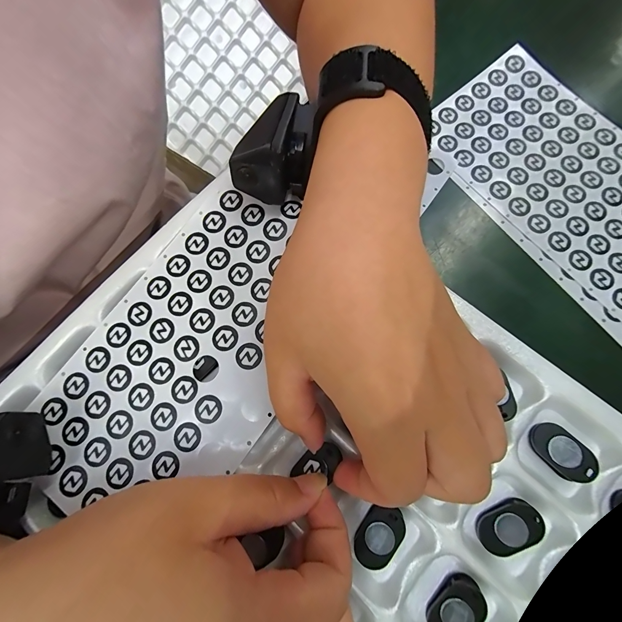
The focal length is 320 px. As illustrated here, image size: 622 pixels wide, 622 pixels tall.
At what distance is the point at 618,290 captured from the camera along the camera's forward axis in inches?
7.61

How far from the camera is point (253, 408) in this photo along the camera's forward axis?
6.40 inches

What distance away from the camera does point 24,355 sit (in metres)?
0.252

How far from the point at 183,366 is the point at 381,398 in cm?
11.3

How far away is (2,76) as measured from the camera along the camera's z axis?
131mm

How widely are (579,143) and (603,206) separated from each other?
4.9 cm

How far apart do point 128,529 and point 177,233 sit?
0.478 ft

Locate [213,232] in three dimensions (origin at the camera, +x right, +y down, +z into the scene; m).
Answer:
(-0.058, -0.046, 0.188)

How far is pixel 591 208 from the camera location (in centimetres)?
20.7

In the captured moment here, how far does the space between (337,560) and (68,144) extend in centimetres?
22.1

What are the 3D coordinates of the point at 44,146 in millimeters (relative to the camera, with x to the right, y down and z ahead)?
(-125, -77, 149)

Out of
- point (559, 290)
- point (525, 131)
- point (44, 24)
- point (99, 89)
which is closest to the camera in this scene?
point (44, 24)

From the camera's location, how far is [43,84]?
0.136 metres

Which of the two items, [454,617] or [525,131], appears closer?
[454,617]

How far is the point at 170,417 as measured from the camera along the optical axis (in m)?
0.163

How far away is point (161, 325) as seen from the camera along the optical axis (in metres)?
0.175

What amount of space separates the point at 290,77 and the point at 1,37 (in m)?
0.695

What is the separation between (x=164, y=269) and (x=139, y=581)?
0.142 m

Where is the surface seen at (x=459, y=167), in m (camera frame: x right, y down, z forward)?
(0.104, -0.100, 0.222)

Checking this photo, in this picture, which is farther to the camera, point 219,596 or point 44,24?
point 44,24

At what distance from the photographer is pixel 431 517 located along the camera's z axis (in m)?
0.148

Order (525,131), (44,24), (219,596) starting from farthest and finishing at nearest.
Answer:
(525,131)
(44,24)
(219,596)

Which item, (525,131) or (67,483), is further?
(525,131)
